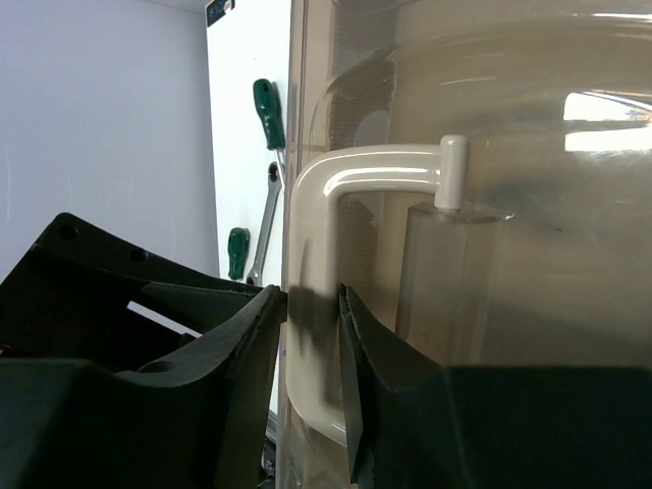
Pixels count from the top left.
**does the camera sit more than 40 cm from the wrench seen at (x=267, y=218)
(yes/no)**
yes

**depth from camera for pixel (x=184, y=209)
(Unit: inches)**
30.3 in

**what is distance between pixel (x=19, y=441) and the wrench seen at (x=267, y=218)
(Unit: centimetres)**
59.0 cm

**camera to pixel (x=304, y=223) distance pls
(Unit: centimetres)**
14.1 cm

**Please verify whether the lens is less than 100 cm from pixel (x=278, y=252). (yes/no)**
yes

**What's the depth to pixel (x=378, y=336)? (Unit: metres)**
0.095 m

